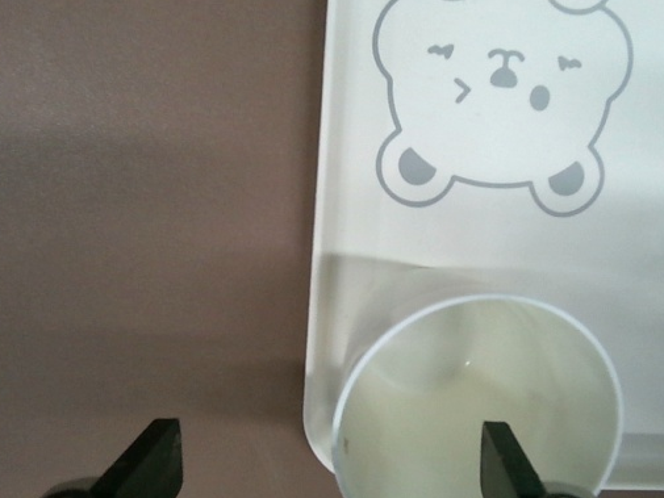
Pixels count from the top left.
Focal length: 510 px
how do i move the hand so it points straight at the cup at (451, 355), left/right and up/down Shift 4.7 cm right and 1.7 cm up.
Based on the wrist camera, what up or down move of the end effector aligns it with the tray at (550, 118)? Moving 11.3 cm up aligns it.
is the tray more right than the gripper fingers
(yes/no) Yes
How far ahead of your fingertips is the cup, counting only the way the gripper faces? It's 4.8 cm.
how much further forward from the jaw tips to the tray Estimated 4.7 cm.
